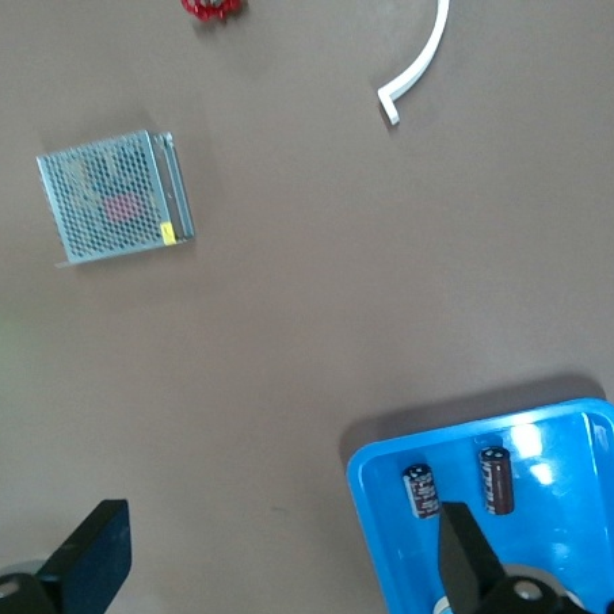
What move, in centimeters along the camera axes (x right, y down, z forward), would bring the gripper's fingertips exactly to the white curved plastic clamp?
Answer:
8.5, -26.9, 26.2
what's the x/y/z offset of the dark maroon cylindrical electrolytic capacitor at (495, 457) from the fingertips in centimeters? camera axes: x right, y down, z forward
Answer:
18.1, 5.9, 34.0
